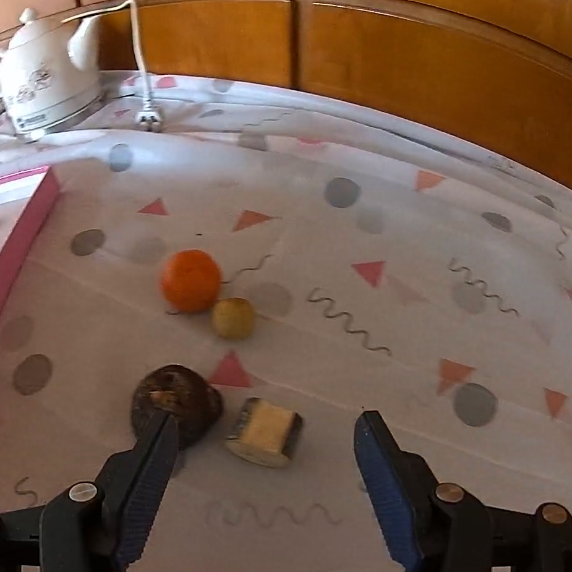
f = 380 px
Please state which is smaller in reality, the small orange seen at (192, 276) or the small tan round fruit seen at (234, 315). the small tan round fruit
When the dark round fruit seen at (172, 388) is moved to the small orange seen at (192, 276), is the motion up or down in the image? up
Which horizontal direction should the small orange seen at (192, 276) be moved so that it is in the centre of the image, not off to one side? right
How must the small tan round fruit seen at (234, 315) translate in the camera frame (left/right, up/down, forward/back) to arrive where the small orange seen at (192, 276) is? Measure in centimeters. 2.5 centimeters left, 2.3 centimeters up, 0.4 centimeters forward
